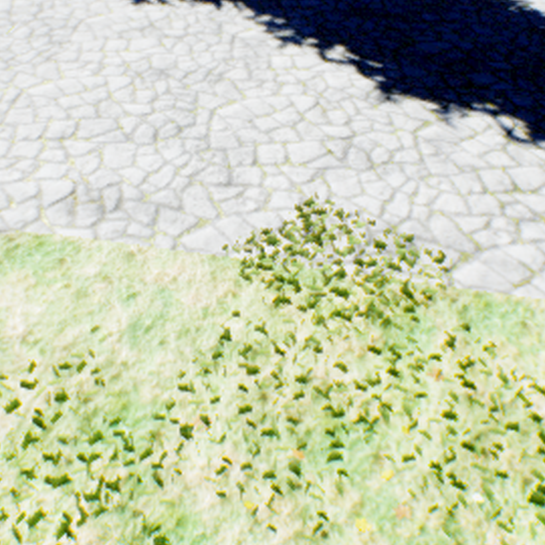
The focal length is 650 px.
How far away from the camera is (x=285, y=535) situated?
4344mm

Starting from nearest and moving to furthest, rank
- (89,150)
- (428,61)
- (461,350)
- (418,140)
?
(461,350), (89,150), (418,140), (428,61)

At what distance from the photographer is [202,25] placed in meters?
9.93

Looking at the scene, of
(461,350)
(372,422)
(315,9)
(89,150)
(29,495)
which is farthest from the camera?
(315,9)

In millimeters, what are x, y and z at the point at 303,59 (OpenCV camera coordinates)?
(470, -3188, 9301)

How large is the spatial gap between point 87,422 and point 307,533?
1598 millimetres

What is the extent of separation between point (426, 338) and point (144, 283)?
2.39 meters

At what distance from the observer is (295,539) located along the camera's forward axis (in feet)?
14.2

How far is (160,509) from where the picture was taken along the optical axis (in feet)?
14.2

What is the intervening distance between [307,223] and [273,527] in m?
2.92

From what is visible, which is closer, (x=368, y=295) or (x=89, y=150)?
(x=368, y=295)

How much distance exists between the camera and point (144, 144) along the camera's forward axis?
7.23 m

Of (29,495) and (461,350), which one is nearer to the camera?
(29,495)

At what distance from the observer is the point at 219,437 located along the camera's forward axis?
15.6 ft

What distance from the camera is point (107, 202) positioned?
640 cm

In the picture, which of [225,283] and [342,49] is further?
[342,49]

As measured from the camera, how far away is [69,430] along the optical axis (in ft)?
15.1

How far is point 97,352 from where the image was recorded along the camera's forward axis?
510 cm

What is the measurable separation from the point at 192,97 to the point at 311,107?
61.4 inches

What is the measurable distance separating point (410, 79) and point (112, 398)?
644 cm

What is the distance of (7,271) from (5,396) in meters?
1.29

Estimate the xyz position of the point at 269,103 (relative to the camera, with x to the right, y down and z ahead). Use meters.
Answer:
(-0.04, -2.22, 8.21)

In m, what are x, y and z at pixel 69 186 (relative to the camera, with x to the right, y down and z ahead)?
(-2.12, -0.90, 6.52)
